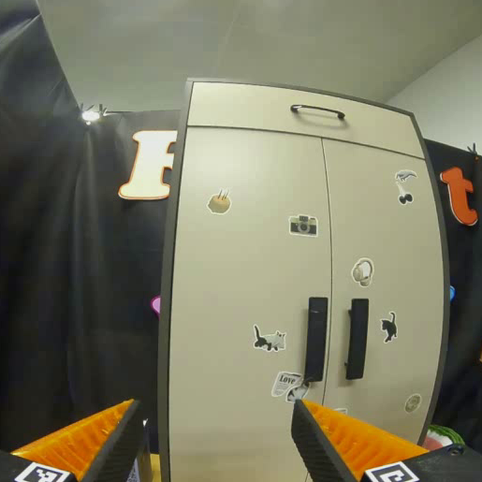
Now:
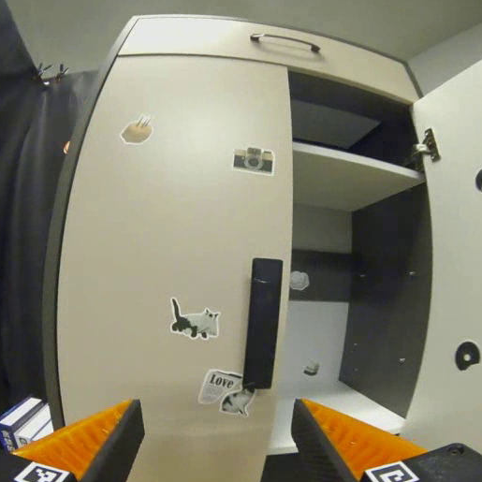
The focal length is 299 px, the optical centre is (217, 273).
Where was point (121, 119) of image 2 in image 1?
[204, 190]
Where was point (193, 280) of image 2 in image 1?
[268, 312]
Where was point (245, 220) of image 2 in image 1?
[301, 271]
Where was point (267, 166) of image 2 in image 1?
[313, 229]
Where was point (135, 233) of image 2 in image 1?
[226, 281]
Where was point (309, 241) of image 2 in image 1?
hidden
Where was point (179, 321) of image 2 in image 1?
[259, 340]
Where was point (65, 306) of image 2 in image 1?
[176, 333]
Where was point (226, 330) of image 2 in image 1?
[290, 345]
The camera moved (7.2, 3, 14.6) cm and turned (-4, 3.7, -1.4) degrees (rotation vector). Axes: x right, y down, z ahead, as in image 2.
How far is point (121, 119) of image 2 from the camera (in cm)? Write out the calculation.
Same point in image 1: (204, 190)
Lens distortion: too large to triangulate
Depth ≈ 30.8 cm
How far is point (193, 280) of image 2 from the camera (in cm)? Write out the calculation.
Same point in image 1: (268, 312)
Lens distortion: too large to triangulate
Depth ≈ 30.8 cm
